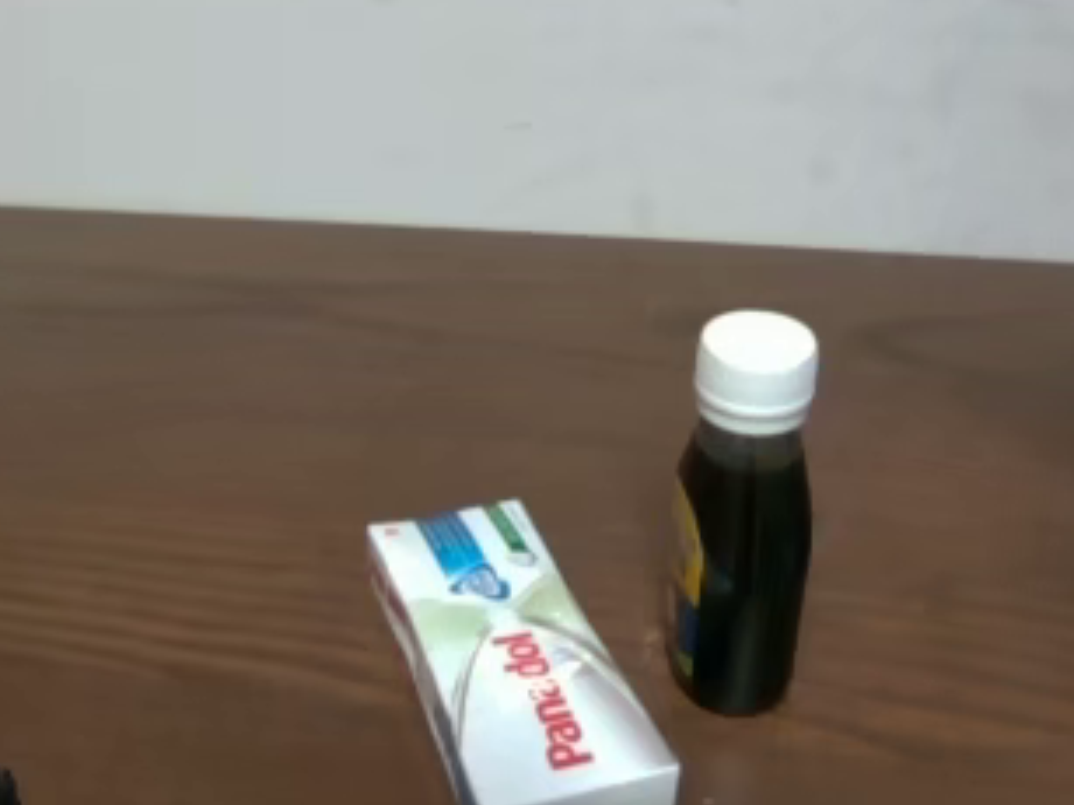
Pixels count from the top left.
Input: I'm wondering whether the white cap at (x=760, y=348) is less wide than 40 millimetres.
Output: yep
